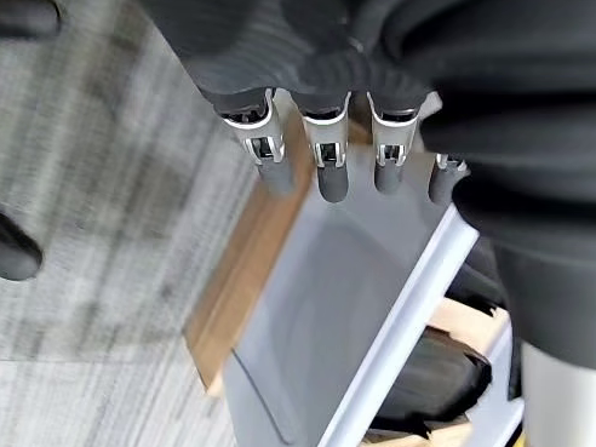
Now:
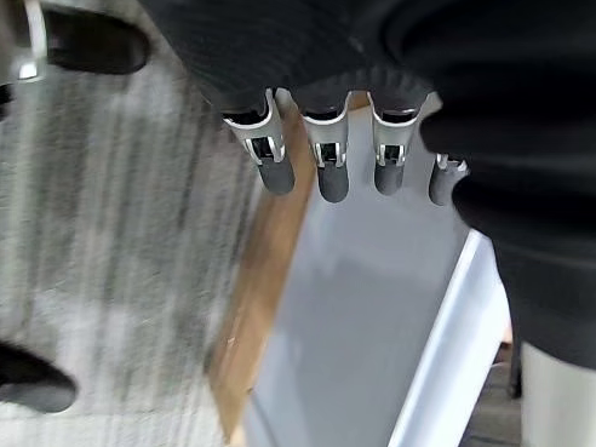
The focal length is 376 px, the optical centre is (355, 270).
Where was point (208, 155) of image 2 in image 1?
[214, 152]
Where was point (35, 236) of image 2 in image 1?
[51, 204]
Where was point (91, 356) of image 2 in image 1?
[85, 312]
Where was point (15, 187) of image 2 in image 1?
[40, 159]
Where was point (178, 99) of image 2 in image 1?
[195, 102]
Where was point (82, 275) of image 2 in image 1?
[88, 241]
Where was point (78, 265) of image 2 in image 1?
[85, 233]
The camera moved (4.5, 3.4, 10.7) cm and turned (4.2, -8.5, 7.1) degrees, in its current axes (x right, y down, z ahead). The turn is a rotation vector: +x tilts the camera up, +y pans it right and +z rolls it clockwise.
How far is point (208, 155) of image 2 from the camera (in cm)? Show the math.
Match in image 1: (214, 152)
Lens distortion: small
Without the rotation = (214, 152) rotated by (-4.2, 8.5, -7.1) degrees = (266, 200)
Parallax in x = 266 - 208 = 58 px
Pixels from centre = 266 - 355 = -89 px
Depth = (focal length * move right - pixels from centre * move ahead) / parallax = (376 * 4.5 - (-89) * 10.7) / 58 = (1692 - (-952.3)) / 58 = 2644.3 / 58 = 45.6 cm
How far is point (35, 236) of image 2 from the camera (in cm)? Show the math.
Match in image 1: (51, 204)
Lens distortion: small
Without the rotation = (51, 204) rotated by (-4.2, 8.5, -7.1) degrees = (132, 268)
Parallax in x = 132 - 35 = 97 px
Pixels from centre = 132 - 355 = -223 px
Depth = (focal length * move right - pixels from centre * move ahead) / parallax = (376 * 4.5 - (-223) * 10.7) / 97 = (1692 - (-2386.1)) / 97 = 4078.1 / 97 = 42.0 cm
